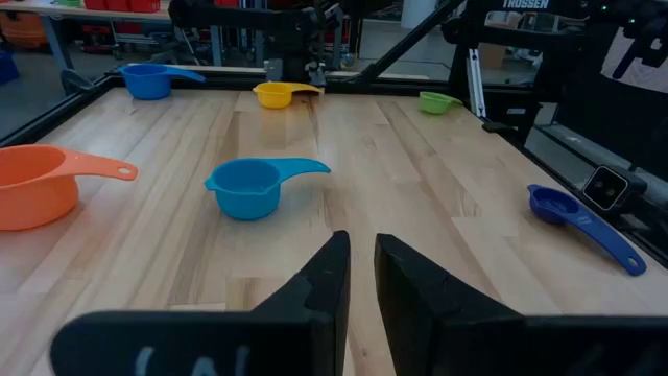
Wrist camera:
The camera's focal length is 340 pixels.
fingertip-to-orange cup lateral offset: Left: 33.0 centimeters
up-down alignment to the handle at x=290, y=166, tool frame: Down: 4.8 centimeters
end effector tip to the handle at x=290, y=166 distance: 28.1 centimeters
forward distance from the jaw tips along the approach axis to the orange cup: 23.3 centimeters
